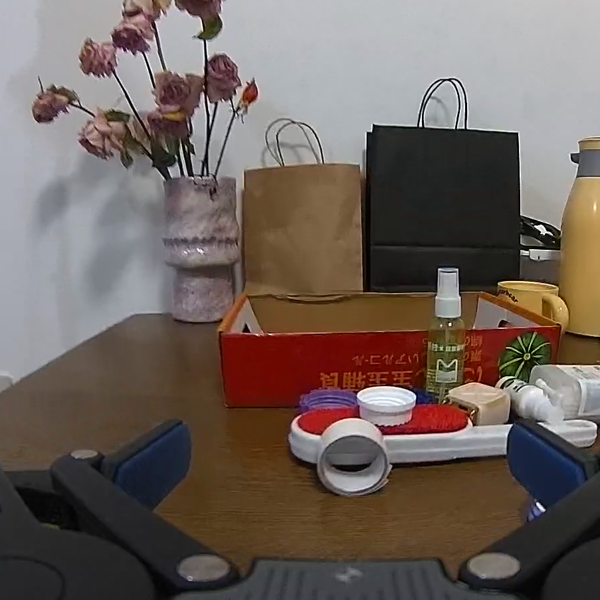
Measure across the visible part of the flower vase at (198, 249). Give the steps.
Real size ≈ 12.3 cm
Edge pixels: (165, 249), (238, 249)
Size in the image = 238 - 165 = 73 px
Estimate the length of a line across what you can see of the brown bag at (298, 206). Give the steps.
Real size ≈ 20.8 cm
Edge pixels: (243, 207), (360, 206)
Size in the image = √((360 - 243)² + (207 - 206)²) = 117 px
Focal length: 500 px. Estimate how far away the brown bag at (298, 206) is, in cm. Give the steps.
Depth = focal length · real size / size in the image = 500 · 20.8 / 117 = 88.9 cm
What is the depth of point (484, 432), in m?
0.344
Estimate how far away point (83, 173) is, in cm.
85.5
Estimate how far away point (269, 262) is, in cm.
84.3
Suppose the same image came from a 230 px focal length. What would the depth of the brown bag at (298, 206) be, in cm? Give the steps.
Depth = focal length · real size / size in the image = 230 · 20.8 / 117 = 40.9 cm
